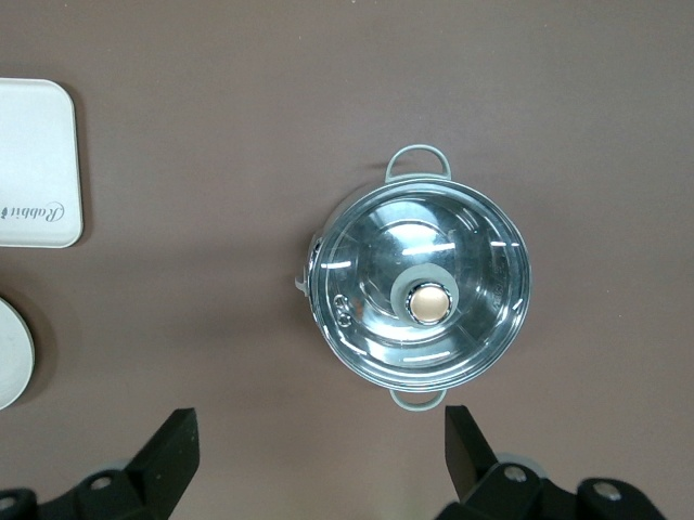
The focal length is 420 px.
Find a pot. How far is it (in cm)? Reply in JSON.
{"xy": [421, 299], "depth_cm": 41.4}
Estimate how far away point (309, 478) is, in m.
0.66
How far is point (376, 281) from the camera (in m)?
0.56
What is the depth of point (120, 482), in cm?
10.5
